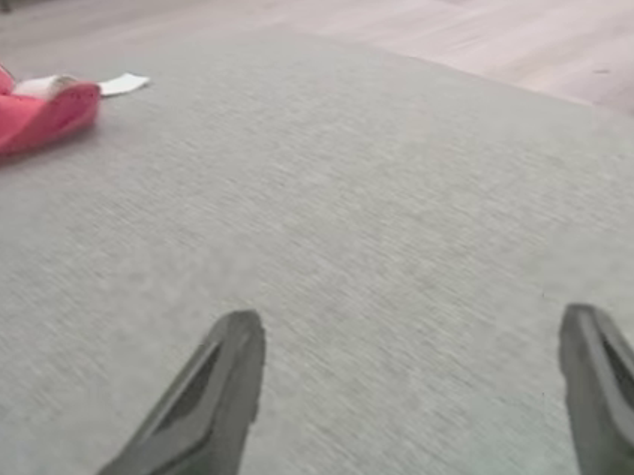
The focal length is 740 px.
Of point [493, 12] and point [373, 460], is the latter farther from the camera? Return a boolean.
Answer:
false
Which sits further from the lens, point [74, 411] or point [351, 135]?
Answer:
point [351, 135]
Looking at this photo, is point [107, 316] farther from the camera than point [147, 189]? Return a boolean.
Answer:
false
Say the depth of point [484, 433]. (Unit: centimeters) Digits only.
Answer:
15.1
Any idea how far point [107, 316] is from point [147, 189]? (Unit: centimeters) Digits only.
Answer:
7.4
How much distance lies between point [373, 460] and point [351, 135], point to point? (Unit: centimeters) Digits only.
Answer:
17.2
